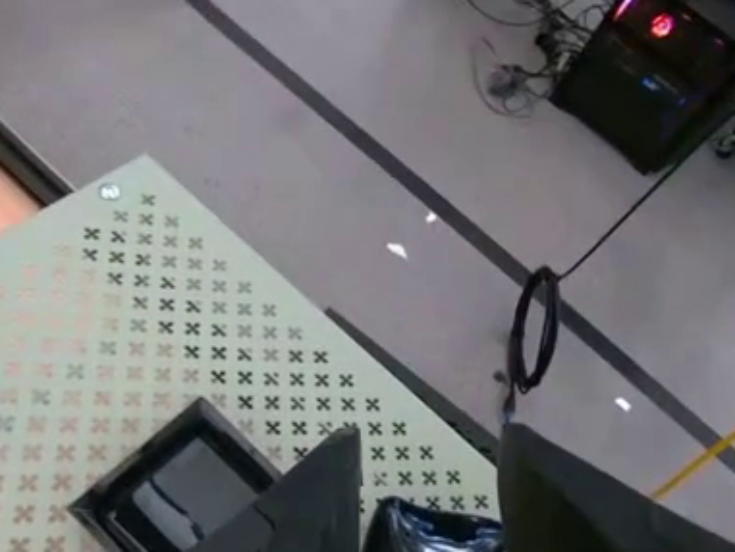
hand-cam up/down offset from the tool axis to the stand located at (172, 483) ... Down by 72 millimetres.
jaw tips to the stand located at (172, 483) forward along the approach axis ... 100 millimetres.
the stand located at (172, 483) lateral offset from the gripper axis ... Left by 81 millimetres.
